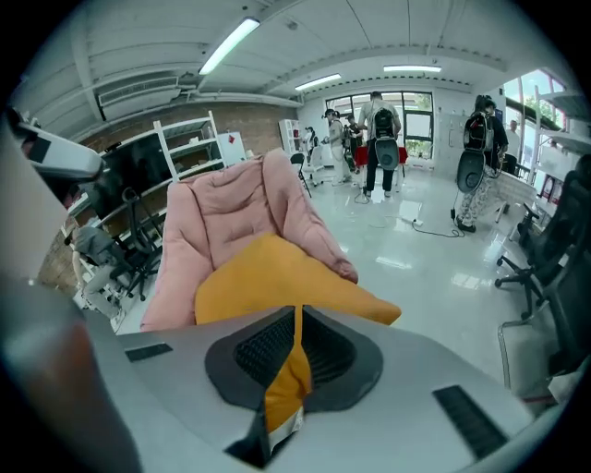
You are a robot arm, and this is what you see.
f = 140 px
Operator: What is the distance between the camera and the cushion at (277, 272)? I need it in centimeters. Roughly is fine. Tell me briefly.
Robot: That's 30 centimetres.
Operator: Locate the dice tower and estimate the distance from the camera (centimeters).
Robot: No dice tower in view, so I can't say.
